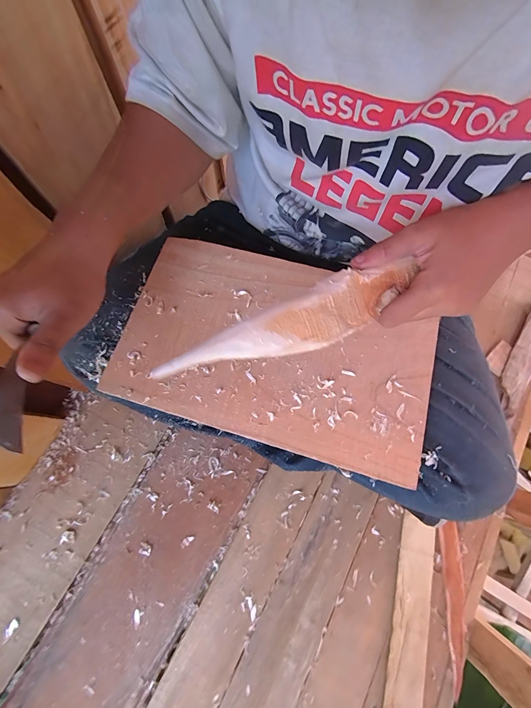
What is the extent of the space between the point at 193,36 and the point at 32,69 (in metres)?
0.148

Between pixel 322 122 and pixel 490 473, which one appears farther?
pixel 490 473

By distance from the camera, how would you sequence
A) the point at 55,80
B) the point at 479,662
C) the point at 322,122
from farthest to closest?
the point at 479,662 → the point at 55,80 → the point at 322,122

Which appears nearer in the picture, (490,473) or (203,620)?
(490,473)

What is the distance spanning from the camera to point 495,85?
18.0 centimetres

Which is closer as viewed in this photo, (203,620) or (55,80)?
(55,80)

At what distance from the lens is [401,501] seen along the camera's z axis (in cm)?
34.6

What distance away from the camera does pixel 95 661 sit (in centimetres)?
44.4

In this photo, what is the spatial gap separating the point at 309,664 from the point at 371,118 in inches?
25.74

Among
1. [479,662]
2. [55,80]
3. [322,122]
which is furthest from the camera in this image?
[479,662]

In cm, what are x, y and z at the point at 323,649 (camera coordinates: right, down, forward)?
(8.5, 42.9, 45.4)

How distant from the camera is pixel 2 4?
232 millimetres

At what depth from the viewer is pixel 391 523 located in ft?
1.633

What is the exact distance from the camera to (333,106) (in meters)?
0.222

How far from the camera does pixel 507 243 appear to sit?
0.802 ft

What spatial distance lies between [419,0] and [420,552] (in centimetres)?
59.6

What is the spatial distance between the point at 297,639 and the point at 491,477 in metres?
0.377

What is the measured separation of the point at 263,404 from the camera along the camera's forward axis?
316mm

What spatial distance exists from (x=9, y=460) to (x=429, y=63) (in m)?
0.619

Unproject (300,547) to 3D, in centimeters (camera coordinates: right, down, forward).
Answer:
(5.4, 30.3, 48.9)

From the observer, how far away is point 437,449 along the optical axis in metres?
0.316

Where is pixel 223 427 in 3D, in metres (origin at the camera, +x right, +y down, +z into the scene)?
(-0.042, 0.073, 0.311)

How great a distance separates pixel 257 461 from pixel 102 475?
0.251 meters
